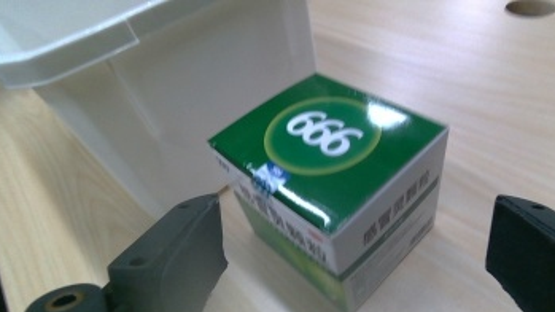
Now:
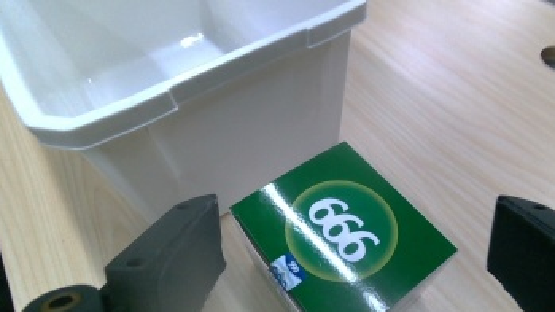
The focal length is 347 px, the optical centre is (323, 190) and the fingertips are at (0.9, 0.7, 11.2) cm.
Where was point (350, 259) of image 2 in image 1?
[334, 152]
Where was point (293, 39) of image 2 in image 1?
out of view
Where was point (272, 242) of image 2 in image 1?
[252, 155]
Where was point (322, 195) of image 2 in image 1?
[298, 111]
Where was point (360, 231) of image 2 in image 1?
[341, 131]
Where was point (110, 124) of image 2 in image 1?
[69, 54]
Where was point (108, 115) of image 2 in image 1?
[65, 43]
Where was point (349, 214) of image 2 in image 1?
[328, 120]
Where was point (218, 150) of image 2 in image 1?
[194, 104]
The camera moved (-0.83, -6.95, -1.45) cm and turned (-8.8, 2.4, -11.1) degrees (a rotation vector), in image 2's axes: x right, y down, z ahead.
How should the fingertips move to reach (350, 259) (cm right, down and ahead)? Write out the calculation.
In image 1: (334, 152)
Lens distortion: small
With the camera's turn undone = (334, 152) rotated by (8.8, -2.4, 11.1) degrees = (332, 99)
Parallax in y = 99 - 259 = -160 px
Pixels from centre = 99 - 190 = -91 px
Depth = (focal length * move down - pixels from centre * move ahead) / parallax = (347 * (-6.95) - (-91) * (-1.45)) / (-160) = (-2411.65 - 131.95) / (-160) = -2543.6 / (-160) = 15.9 cm
Right of the camera = (x - centre x) * depth / focal length = (350 - 323) * 15.9 / 347 = 1.2 cm
Down from the camera = (y - centre y) * depth / focal length = (259 - 190) * 15.9 / 347 = 3.2 cm
Offset = (right, down, depth) - fingertips = (1.2, 3.2, 15.9) - (0.9, 0.7, 11.2) = (0.3, 2.5, 4.7) cm
Between the fingers? no
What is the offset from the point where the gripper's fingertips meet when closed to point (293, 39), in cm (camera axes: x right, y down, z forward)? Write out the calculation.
In image 1: out of view, so can't triangulate
Depth ~ 16.9 cm
Right of the camera = (x - centre x) * depth / focal length = (293 - 323) * 16.9 / 347 = -1.5 cm
Down from the camera = (y - centre y) * depth / focal length = (39 - 190) * 16.9 / 347 = -7.4 cm
Offset = (right, down, depth) - fingertips = (-1.5, -7.4, 16.9) - (0.9, 0.7, 11.2) = (-2.4, -8.1, 5.7) cm
Between the fingers? no
